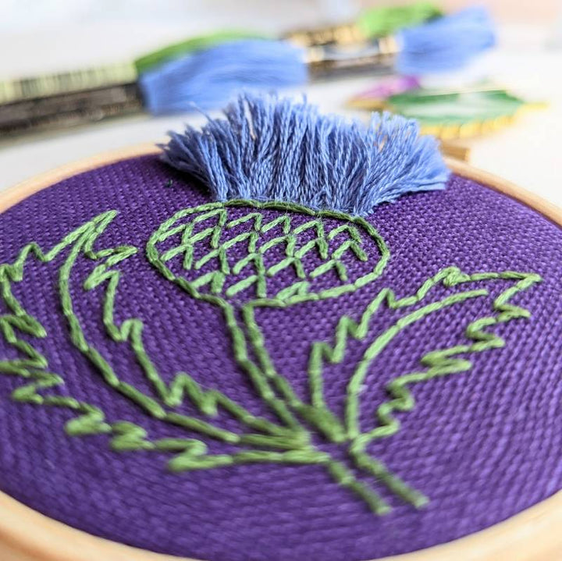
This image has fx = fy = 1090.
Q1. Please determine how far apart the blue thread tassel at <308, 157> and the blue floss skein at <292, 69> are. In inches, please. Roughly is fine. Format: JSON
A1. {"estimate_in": 4}

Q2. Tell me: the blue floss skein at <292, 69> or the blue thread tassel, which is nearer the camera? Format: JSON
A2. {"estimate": "blue thread tassel"}

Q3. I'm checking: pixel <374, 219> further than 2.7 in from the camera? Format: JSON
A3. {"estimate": true}

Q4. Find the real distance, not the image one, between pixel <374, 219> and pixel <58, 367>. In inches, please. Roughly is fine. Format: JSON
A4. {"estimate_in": 2}

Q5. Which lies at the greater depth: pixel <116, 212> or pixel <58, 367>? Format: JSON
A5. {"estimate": "pixel <116, 212>"}

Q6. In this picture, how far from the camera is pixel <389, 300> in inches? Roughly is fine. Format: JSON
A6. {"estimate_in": 6}

